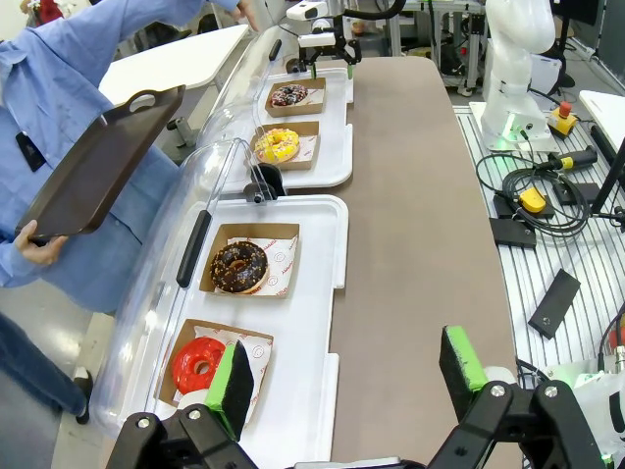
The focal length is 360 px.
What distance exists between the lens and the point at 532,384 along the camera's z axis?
493 mm

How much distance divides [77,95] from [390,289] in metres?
0.651

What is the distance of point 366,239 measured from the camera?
1.881 feet

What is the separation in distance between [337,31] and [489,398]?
0.779 m

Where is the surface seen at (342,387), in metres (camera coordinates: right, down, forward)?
(0.040, 0.200, 0.436)

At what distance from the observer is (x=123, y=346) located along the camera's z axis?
327 mm

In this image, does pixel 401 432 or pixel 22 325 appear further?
pixel 22 325

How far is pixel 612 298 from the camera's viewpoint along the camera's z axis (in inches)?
21.91

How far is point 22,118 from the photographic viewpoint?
0.424m

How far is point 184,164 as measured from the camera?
1.647 feet

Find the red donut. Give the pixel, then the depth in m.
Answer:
[197,363], 0.447 m

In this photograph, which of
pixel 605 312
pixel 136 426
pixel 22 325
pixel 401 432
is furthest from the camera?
pixel 22 325

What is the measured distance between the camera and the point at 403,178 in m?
0.645

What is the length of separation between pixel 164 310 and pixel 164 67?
1333mm

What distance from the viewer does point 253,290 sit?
0.527 meters

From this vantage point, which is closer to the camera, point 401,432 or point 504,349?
point 401,432

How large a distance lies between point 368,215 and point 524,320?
0.366 meters

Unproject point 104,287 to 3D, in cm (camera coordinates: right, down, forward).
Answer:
(-39.6, 10.1, 59.2)
